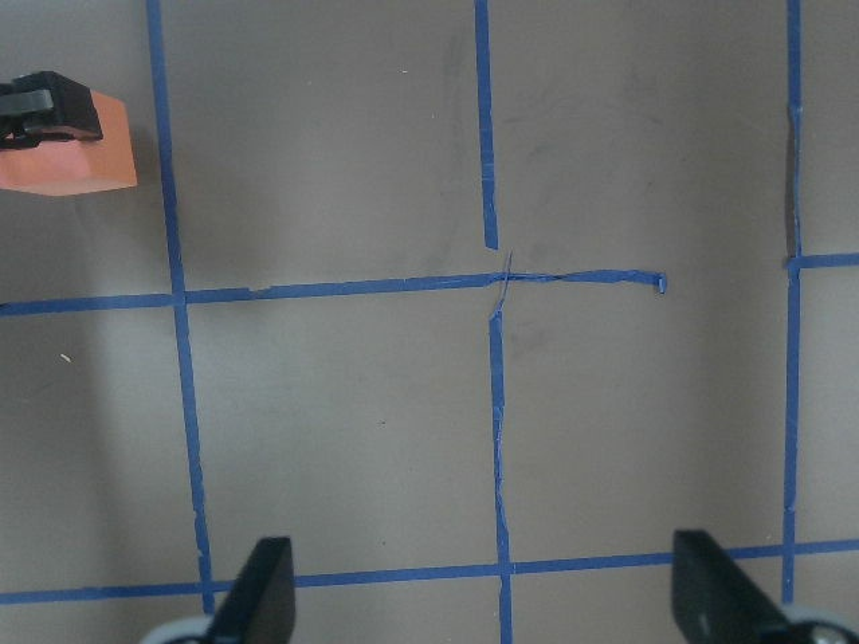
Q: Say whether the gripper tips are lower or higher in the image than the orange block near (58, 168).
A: lower
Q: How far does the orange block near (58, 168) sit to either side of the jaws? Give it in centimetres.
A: 26.0 centimetres left
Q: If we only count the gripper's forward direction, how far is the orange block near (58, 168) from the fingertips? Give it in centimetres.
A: 26.0 centimetres
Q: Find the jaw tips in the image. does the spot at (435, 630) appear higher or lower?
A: lower
